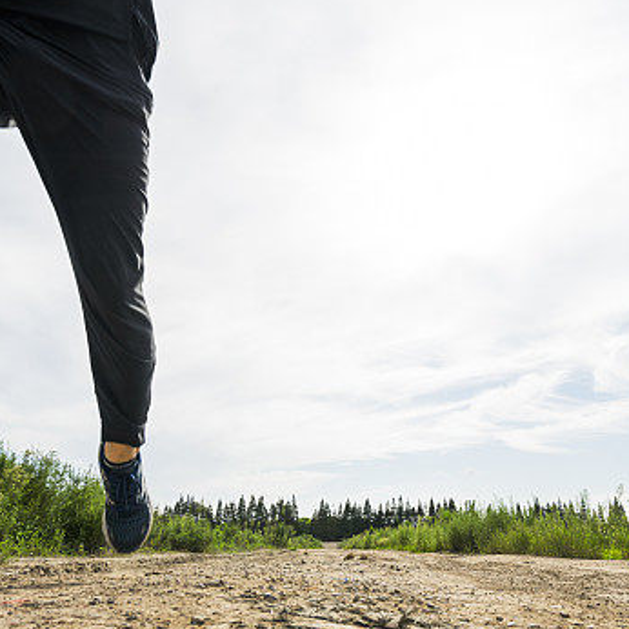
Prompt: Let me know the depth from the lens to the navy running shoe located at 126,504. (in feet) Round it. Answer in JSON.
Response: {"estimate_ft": 5}

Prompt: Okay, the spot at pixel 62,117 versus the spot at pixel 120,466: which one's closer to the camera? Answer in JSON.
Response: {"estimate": "spot at pixel 62,117"}

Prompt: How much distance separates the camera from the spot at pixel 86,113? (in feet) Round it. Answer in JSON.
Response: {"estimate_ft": 4}

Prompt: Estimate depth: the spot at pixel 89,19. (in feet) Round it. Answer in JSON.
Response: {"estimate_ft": 4}

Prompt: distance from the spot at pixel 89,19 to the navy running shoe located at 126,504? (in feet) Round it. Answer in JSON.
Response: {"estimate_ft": 3}

